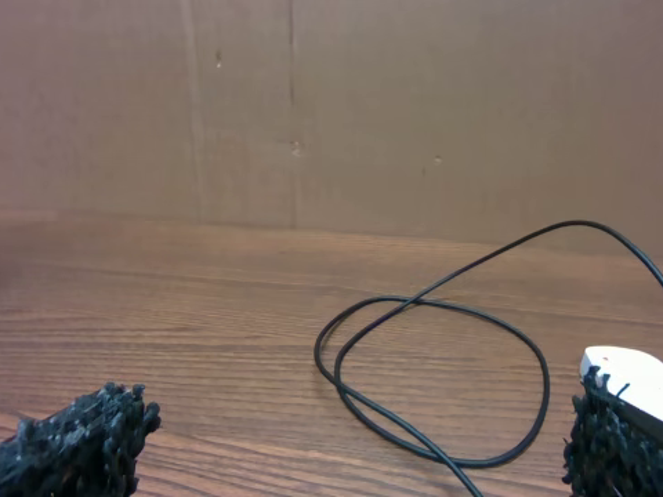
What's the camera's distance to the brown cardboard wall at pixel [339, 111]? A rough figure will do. 586 millimeters.
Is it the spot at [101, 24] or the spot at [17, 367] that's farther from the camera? The spot at [101, 24].
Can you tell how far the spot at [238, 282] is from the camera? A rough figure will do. 520 millimeters.
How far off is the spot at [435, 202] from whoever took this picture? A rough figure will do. 608 millimeters.
